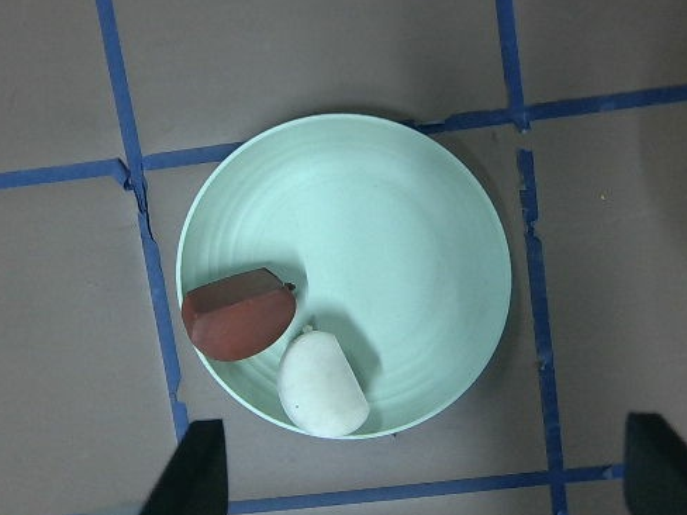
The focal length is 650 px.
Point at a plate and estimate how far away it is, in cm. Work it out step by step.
Pixel: (355, 206)
Endpoints: (177, 255), (510, 294)
Apparent size = sqrt((510 - 177)**2 + (294 - 255)**2) = 335 px
Real size ~ 20.5 cm
Distance from the camera = focal length * real size / apparent size = 650 * 20.5 / 335 = 39.8 cm
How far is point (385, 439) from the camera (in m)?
0.452
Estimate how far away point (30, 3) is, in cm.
40.3
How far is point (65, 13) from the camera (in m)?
0.404
